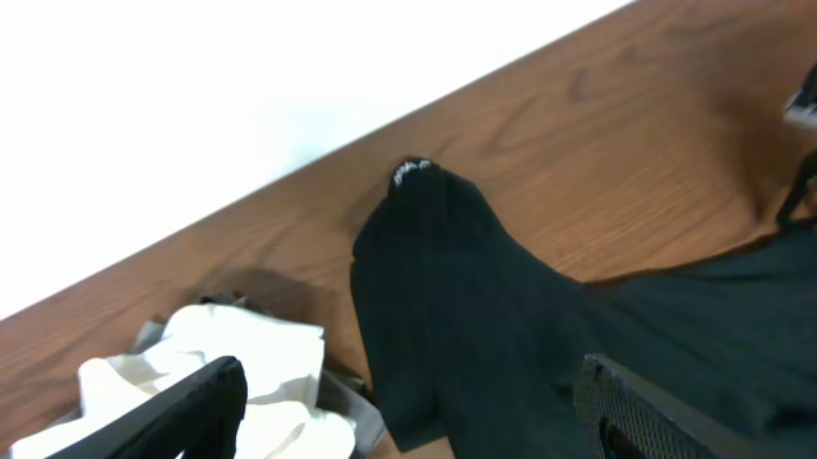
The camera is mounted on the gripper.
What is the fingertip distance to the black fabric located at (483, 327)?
It measures 34.3 cm.
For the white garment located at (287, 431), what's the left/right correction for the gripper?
It comes to 9.1 cm to the left.
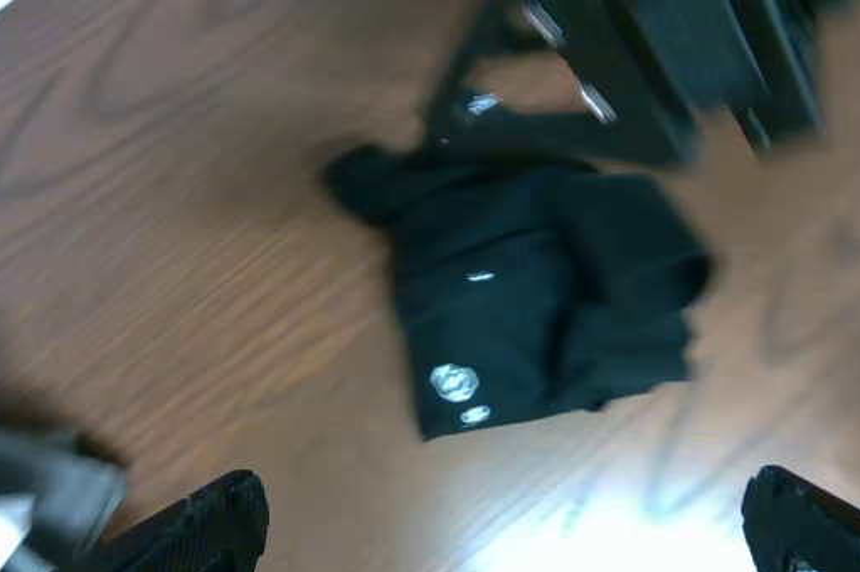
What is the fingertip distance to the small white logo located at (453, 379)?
It measures 22.5 cm.
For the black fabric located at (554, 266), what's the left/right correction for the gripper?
It comes to 2.7 cm to the right.
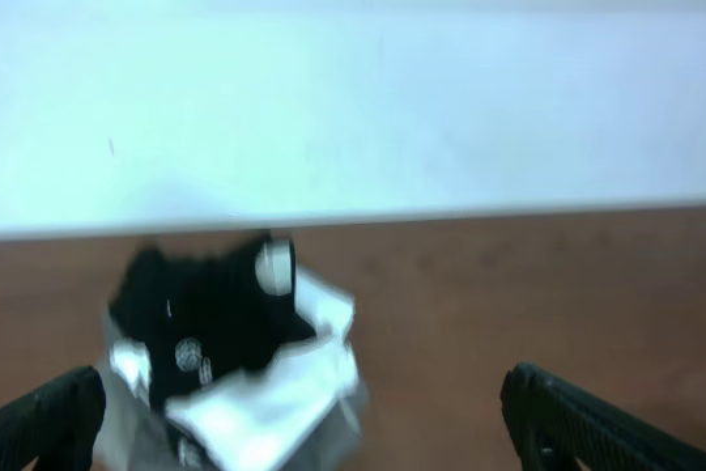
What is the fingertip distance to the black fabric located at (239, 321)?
It measures 33.4 cm.
